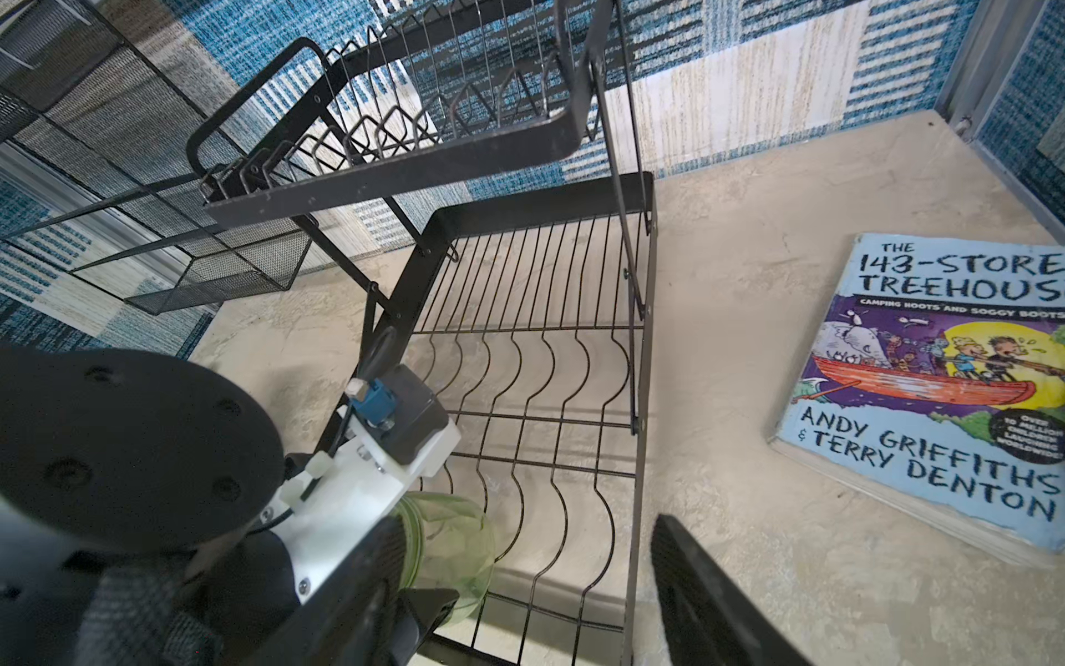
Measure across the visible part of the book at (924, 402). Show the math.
Physical span ≈ 20.1 cm
Opposite edges: (916, 517), (937, 238)
Span in pixels = √((937 − 916)² + (517 − 238)²) = 280 px
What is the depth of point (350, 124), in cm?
50.1
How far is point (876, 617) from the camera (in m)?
0.221
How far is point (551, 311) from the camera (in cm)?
42.5
